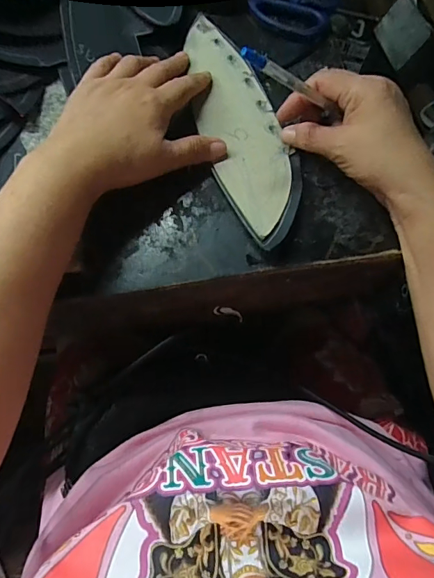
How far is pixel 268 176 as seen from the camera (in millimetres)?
330

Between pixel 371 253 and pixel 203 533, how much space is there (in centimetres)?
22.2

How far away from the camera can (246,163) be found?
0.337 metres

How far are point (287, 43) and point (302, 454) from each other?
0.359 metres

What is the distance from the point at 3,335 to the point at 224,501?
6.13 inches

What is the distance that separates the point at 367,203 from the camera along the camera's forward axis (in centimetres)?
33.3

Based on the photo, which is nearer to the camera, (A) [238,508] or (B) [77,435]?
(A) [238,508]

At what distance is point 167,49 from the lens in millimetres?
381

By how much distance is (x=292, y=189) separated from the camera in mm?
326

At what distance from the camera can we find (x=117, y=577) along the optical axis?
0.214 metres

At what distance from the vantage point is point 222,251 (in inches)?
12.31

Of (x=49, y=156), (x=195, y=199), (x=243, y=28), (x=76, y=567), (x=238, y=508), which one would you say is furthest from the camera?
(x=243, y=28)

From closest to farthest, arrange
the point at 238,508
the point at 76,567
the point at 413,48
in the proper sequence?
the point at 76,567 → the point at 238,508 → the point at 413,48

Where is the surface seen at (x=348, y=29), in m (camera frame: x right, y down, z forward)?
(0.366, -0.721, 1.177)

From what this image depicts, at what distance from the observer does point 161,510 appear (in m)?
0.238

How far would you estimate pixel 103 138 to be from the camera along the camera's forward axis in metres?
0.282

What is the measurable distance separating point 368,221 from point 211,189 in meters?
0.125

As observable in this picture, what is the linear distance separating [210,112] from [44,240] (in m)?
0.186

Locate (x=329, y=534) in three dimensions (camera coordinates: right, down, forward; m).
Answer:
(0.063, 0.138, 0.238)

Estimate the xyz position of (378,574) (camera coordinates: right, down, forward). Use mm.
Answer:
(79, 140, 208)

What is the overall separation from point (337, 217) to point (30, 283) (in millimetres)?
224

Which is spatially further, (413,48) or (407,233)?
(413,48)

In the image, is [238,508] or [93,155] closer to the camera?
[238,508]
